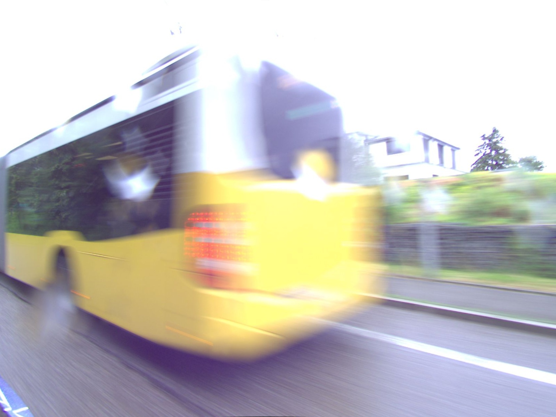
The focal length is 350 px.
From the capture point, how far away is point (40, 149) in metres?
5.39

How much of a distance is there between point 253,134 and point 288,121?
47cm

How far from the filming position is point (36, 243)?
5.38m

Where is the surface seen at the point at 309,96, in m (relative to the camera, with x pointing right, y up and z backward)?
(0.18, 0.63, -2.00)

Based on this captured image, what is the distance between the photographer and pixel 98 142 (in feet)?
13.5

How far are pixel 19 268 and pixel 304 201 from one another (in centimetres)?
650

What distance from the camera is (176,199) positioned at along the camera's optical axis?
2.93 m

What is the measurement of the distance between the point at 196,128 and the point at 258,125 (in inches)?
28.2

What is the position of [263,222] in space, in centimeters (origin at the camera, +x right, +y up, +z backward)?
(-10, -9, -221)

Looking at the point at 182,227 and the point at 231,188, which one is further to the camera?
the point at 182,227

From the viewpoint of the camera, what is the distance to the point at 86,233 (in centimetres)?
407

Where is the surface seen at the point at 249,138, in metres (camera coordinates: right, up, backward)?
(-0.19, 0.46, -2.35)

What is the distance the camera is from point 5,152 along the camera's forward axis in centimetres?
695

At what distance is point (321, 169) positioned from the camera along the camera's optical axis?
6.46 feet

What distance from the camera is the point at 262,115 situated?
7.61ft

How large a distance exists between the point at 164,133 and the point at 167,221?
2.89 ft

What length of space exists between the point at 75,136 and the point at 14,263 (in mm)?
3659

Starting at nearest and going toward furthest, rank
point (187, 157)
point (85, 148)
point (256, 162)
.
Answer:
1. point (256, 162)
2. point (187, 157)
3. point (85, 148)

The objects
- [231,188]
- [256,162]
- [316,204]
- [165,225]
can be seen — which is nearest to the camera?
[316,204]

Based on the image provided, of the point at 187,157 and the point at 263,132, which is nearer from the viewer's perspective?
the point at 263,132

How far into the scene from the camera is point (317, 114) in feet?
6.20

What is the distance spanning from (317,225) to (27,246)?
572cm

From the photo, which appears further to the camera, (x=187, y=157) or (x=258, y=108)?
(x=187, y=157)
